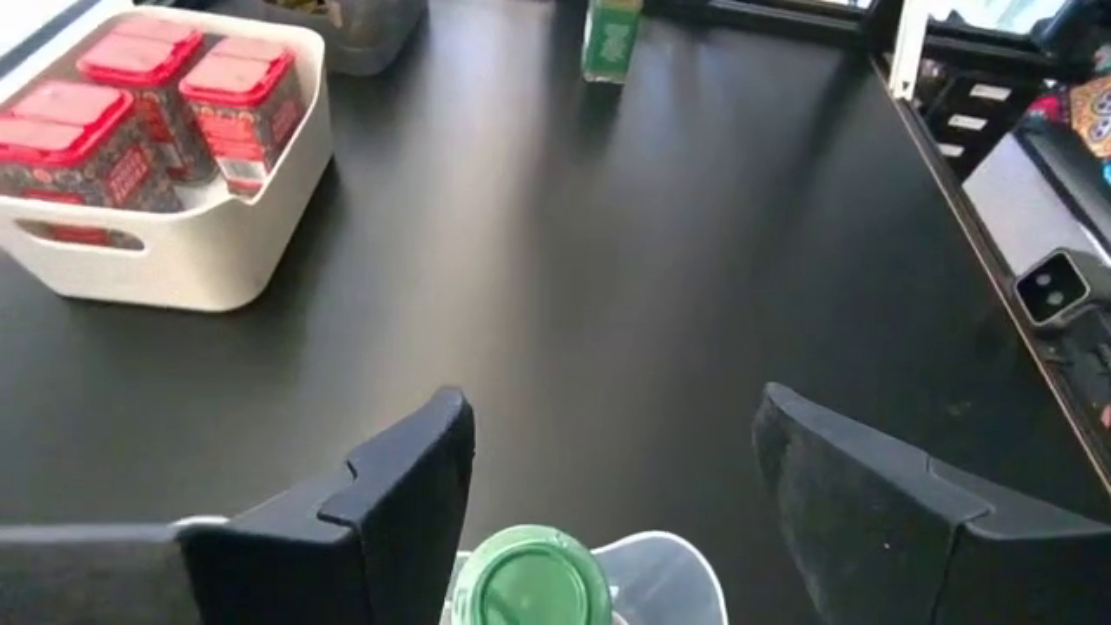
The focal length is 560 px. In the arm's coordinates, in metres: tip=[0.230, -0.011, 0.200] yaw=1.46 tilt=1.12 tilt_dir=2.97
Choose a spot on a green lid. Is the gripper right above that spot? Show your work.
Green lid: at (530, 582)
Where the gripper would land: (565, 562)
Gap right in the picture: about -0.009 m
Gap up in the picture: about -0.006 m
Picture right, in the arm's axes = (cos(yaw), sin(yaw)) = (cos(1.46), sin(1.46)) = (0.111, 0.994)
Picture up, in the arm's axes = (-sin(yaw), cos(yaw)) = (-0.994, 0.111)
Move = gap right * picture right + gap up * picture up = -0.009 * (0.111, 0.994) + (-0.006) * (-0.994, 0.111) = (0.005, -0.010) m
Target = tip + move = (0.230, -0.011) + (0.005, -0.010) = (0.235, -0.021) m
Distance to move = sqrt(0.005^2 + (-0.010)^2) = 0.011 m
Lined up (within 0.02 m)? 0.011 < 0.02, so yes
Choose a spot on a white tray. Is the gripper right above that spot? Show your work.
White tray: at (202, 266)
Where the gripper would land: (565, 562)
Gap right in the picture: about -0.187 m
Gap up in the picture: about 0.164 m
Picture right, in the arm's axes = (cos(yaw), sin(yaw)) = (cos(1.46), sin(1.46)) = (0.111, 0.994)
Picture up, in the arm's axes = (-sin(yaw), cos(yaw)) = (-0.994, 0.111)
Move = gap right * picture right + gap up * picture up = -0.187 * (0.111, 0.994) + 0.164 * (-0.994, 0.111) = (-0.184, -0.168) m
Target = tip + move = (0.230, -0.011) + (-0.184, -0.168) = (0.046, -0.179) m
Distance to move = sqrt((-0.184)^2 + (-0.168)^2) = 0.249 m
Lined up (within 0.02 m)? 0.249 >= 0.02, so no
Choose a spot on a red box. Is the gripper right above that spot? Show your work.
Red box: at (240, 89)
Where the gripper would land: (565, 562)
Gap right in the picture: about -0.191 m
Gap up in the picture: about 0.260 m
Picture right, in the arm's axes = (cos(yaw), sin(yaw)) = (cos(1.46), sin(1.46)) = (0.111, 0.994)
Picture up, in the arm's axes = (-sin(yaw), cos(yaw)) = (-0.994, 0.111)
Move = gap right * picture right + gap up * picture up = -0.191 * (0.111, 0.994) + 0.260 * (-0.994, 0.111) = (-0.280, -0.161) m
Target = tip + move = (0.230, -0.011) + (-0.280, -0.161) = (-0.050, -0.172) m
Distance to move = sqrt((-0.280)^2 + (-0.161)^2) = 0.323 m
Lined up (within 0.02 m)? 0.323 >= 0.02, so no
